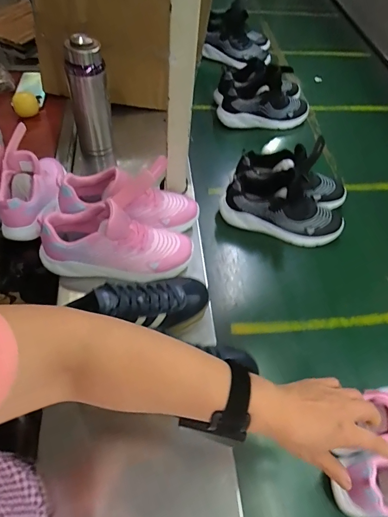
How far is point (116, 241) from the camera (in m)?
0.559
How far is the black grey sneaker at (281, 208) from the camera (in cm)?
73.4
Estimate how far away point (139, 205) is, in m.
0.575
